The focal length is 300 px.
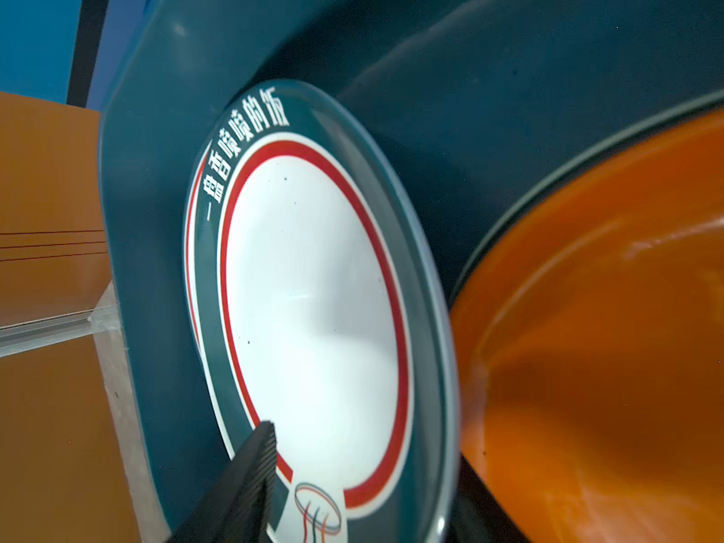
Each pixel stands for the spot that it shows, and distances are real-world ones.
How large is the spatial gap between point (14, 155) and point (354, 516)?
12.74 inches

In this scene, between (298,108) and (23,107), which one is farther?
(23,107)

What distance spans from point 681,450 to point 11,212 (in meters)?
0.462

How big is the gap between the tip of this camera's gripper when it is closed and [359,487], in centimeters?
3.5

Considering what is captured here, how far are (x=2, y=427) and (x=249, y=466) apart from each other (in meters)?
0.777

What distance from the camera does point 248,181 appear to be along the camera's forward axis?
146mm

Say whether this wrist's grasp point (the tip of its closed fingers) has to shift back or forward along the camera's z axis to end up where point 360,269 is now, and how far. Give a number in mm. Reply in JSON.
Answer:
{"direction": "forward", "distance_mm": 18}

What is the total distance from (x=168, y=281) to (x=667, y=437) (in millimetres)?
250

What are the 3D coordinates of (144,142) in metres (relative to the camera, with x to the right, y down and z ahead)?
(-0.130, -0.072, 0.174)

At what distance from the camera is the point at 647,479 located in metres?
0.090

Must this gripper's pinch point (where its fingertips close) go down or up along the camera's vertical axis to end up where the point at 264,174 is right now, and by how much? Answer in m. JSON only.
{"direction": "up", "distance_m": 0.090}

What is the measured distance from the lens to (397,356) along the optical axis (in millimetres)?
101

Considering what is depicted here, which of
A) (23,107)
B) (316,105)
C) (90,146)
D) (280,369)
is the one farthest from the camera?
(90,146)

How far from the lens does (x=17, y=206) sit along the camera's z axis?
0.264m

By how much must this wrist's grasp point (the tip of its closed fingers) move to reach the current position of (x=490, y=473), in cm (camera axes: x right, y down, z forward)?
(4.9, 1.6, 1.2)

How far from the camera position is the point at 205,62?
131 millimetres

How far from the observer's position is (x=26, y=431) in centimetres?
52.8

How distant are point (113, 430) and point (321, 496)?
0.714m

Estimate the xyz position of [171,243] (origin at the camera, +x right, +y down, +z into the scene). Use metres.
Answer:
(-0.135, -0.019, 0.209)

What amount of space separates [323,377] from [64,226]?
1.217 ft

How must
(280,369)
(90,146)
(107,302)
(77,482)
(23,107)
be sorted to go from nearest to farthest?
(280,369), (23,107), (90,146), (107,302), (77,482)

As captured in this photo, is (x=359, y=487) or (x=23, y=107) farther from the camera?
(x=23, y=107)

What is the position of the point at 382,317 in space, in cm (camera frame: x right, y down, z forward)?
(0.7, 1.5, 10.8)

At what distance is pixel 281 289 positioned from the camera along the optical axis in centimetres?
15.1

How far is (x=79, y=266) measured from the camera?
41.8cm

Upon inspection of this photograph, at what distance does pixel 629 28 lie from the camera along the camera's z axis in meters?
0.083

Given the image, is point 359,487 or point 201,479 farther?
point 201,479
